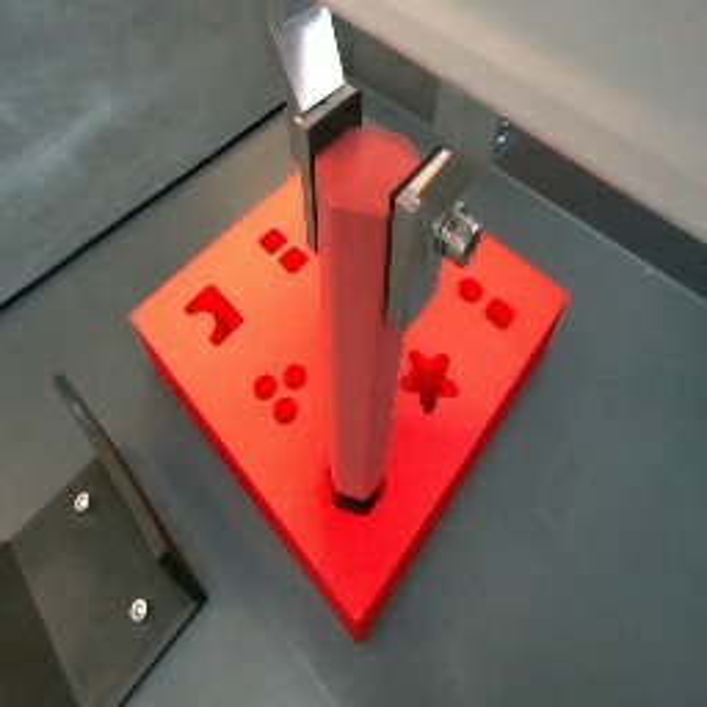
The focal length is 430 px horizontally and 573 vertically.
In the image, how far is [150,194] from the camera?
0.44 meters

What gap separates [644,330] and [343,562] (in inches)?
11.68

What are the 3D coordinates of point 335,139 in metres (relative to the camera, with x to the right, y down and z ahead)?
(-0.003, -0.046, 0.123)

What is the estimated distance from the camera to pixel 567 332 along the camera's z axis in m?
0.36

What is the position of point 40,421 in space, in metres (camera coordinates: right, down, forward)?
(-0.236, 0.039, 0.330)

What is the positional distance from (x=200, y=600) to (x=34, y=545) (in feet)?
0.39

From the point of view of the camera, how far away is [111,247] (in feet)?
1.37

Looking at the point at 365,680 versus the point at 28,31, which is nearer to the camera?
the point at 365,680

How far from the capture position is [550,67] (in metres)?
0.07

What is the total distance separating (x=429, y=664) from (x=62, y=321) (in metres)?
0.36

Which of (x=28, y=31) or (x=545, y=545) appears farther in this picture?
(x=28, y=31)

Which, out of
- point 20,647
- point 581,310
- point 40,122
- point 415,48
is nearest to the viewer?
point 415,48

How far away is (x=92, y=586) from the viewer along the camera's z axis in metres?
0.27

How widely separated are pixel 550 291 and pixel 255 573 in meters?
0.25

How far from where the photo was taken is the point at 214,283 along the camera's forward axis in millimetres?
325

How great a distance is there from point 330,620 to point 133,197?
14.12 inches

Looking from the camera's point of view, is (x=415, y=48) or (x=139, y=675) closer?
(x=415, y=48)

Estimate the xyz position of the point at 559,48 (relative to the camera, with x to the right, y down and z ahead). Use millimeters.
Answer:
(33, -35, 66)

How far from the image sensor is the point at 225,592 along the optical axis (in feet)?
0.89

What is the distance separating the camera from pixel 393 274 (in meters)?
0.12

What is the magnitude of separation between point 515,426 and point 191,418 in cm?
24.3

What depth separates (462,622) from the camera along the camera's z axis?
0.26 m

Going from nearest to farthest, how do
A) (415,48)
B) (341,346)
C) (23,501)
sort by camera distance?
(415,48) < (341,346) < (23,501)
